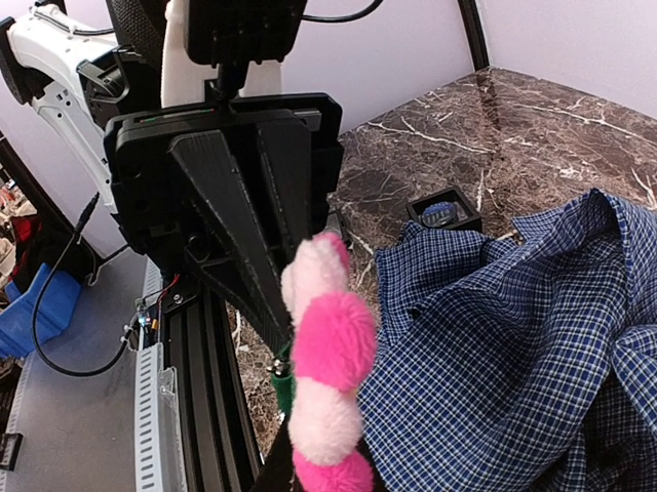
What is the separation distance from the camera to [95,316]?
53.8cm

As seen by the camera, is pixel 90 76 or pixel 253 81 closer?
pixel 253 81

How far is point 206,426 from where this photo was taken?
0.257 ft

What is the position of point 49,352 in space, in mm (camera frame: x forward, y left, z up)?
(520, 520, -203)

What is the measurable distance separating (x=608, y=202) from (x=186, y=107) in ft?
0.660

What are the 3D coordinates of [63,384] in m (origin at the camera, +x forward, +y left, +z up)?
(0.434, 0.415, -0.224)

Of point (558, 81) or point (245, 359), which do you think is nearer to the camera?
point (245, 359)

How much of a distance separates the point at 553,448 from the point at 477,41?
0.836 m

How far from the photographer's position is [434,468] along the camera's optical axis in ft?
0.238

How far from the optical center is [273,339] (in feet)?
0.326

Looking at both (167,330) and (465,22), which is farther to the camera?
(465,22)

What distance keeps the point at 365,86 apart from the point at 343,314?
71.6 cm

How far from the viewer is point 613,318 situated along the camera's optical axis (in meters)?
0.145

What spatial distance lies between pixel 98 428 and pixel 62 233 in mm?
454

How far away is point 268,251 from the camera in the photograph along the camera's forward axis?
9.8 cm

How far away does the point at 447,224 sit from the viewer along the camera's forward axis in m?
0.368

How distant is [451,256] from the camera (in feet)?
0.993
